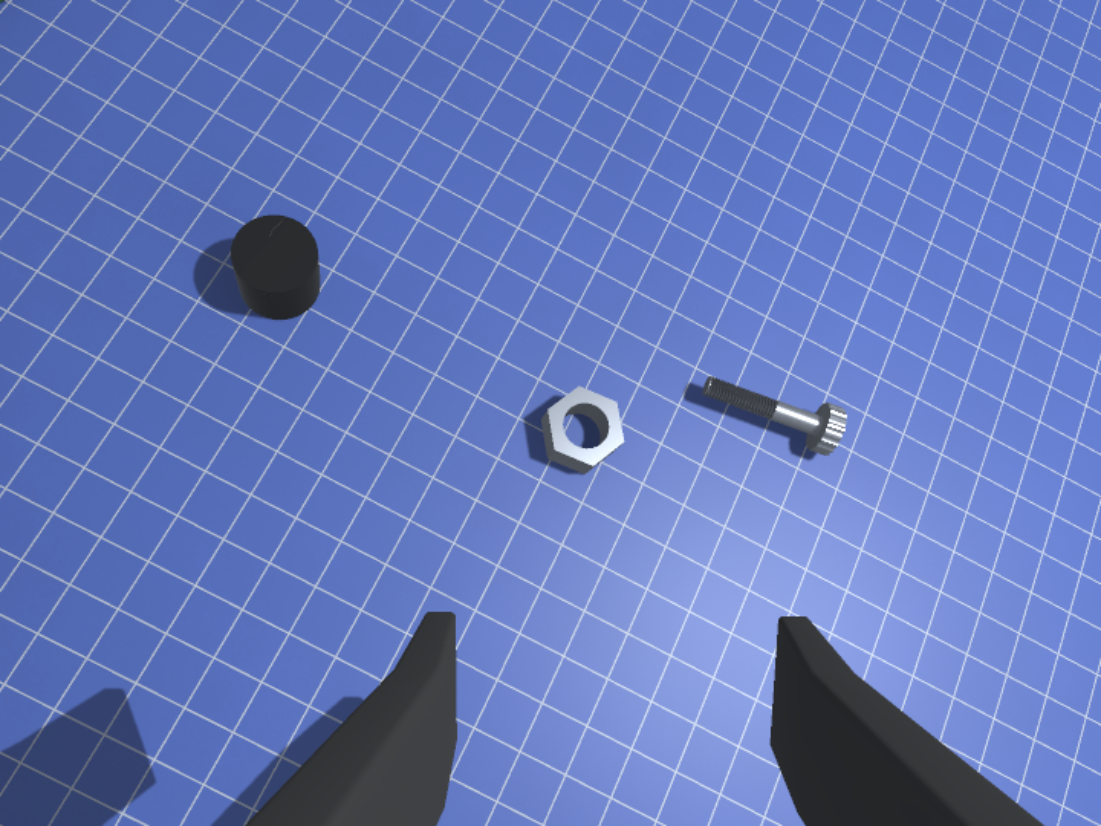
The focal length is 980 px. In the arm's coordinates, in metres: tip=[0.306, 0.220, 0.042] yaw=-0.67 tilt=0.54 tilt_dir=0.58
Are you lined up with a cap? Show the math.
Cap: pixel (276, 266)
Going straight down, the gripper lands at: (509, 690)
Offset right in the picture ≈ -0.065 m
Offset up in the picture ≈ 0.102 m
Picture right, in the arm's axes = (cos(yaw), sin(yaw)) = (cos(-0.67), sin(-0.67)) = (0.784, -0.621)
Picture up, in the arm's axes = (-sin(yaw), cos(yaw)) = (0.621, 0.784)
Move = offset right × picture right + offset up × picture up = -0.065 × (0.784, -0.621) + 0.102 × (0.621, 0.784) = (0.012, 0.120) m
New position = tip + move = (0.306, 0.220) + (0.012, 0.120) = (0.318, 0.340) m
Distance to move = √(0.012² + 0.120²) = 0.121 m
Lined up (within 0.02 m)? 0.121 ≥ 0.02, so no
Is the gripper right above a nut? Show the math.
Nut: pixel (598, 413)
Going straight down, the gripper lands at: (509, 690)
Offset right in the picture ≈ 0.021 m
Offset up in the picture ≈ 0.073 m
Picture right, in the arm's axes = (cos(yaw), sin(yaw)) = (cos(-0.67), sin(-0.67)) = (0.784, -0.621)
Picture up, in the arm's axes = (-sin(yaw), cos(yaw)) = (0.621, 0.784)
Move = offset right × picture right + offset up × picture up = 0.021 × (0.784, -0.621) + 0.073 × (0.621, 0.784) = (0.062, 0.044) m
New position = tip + move = (0.306, 0.220) + (0.062, 0.044) = (0.368, 0.264) m
Distance to move = √(0.062² + 0.044²) = 0.076 m
Lined up (within 0.02 m)? 0.076 ≥ 0.02, so no
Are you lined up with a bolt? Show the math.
Bolt: pixel (812, 424)
Going straight down, the gripper lands at: (509, 690)
Offset right in the picture ≈ 0.082 m
Offset up in the picture ≈ 0.072 m
Picture right, in the arm's axes = (cos(yaw), sin(yaw)) = (cos(-0.67), sin(-0.67)) = (0.784, -0.621)
Picture up, in the arm's axes = (-sin(yaw), cos(yaw)) = (0.621, 0.784)
Move = offset right × picture right + offset up × picture up = 0.082 × (0.784, -0.621) + 0.072 × (0.621, 0.784) = (0.109, 0.006) m
New position = tip + move = (0.306, 0.220) + (0.109, 0.006) = (0.415, 0.226) m
Distance to move = √(0.109² + 0.006²) = 0.109 m
Lined up (within 0.02 m)? 0.109 ≥ 0.02, so no
